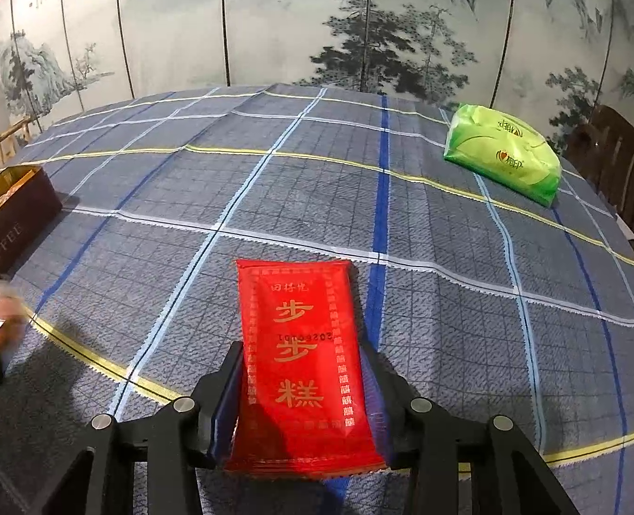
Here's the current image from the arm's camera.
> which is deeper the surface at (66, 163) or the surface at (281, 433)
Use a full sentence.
Of the surface at (66, 163) and the surface at (281, 433), the camera is farther from the surface at (66, 163).
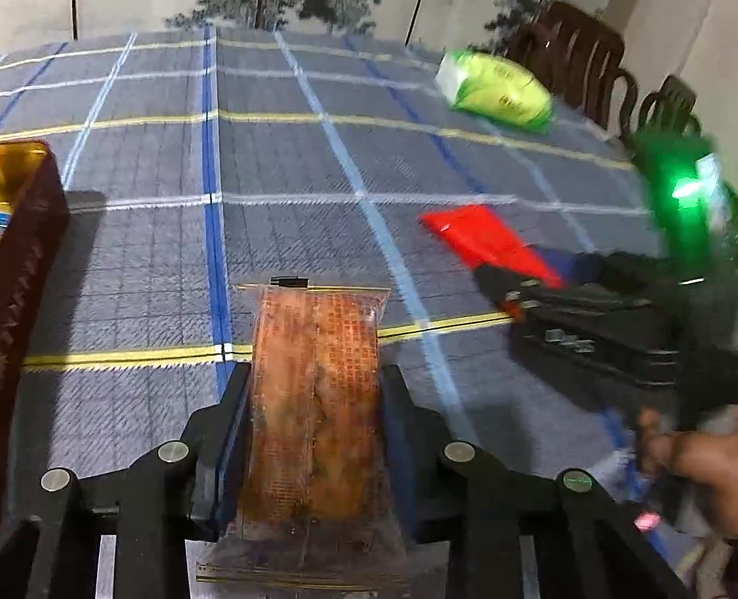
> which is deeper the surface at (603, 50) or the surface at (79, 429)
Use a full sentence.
Of the surface at (603, 50) and the surface at (79, 429), the camera is farther from the surface at (603, 50).
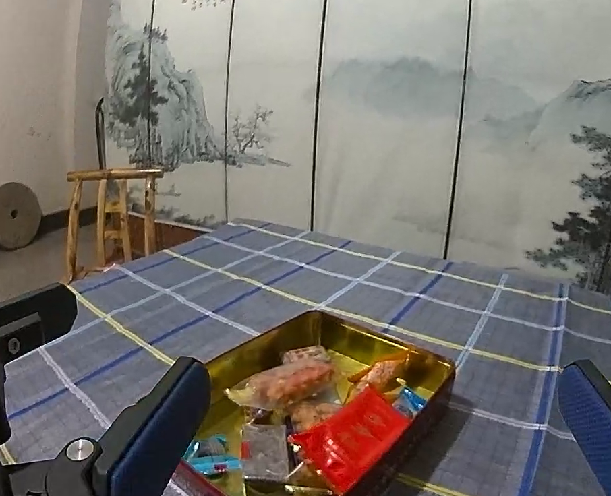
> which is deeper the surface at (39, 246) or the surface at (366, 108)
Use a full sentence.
Of the surface at (39, 246) and the surface at (366, 108), the camera is farther from the surface at (39, 246).
